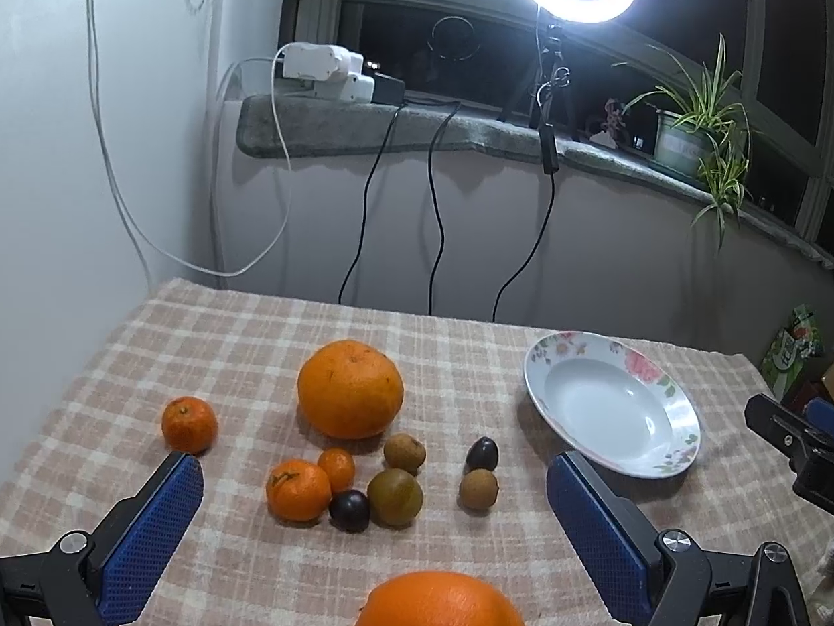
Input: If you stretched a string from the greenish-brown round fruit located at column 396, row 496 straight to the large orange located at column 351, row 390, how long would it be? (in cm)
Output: 7.2 cm.
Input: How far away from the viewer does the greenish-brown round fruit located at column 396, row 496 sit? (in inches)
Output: 8.8 in.
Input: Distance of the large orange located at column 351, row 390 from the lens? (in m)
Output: 0.258 m.
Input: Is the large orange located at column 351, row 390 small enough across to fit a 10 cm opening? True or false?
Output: True.
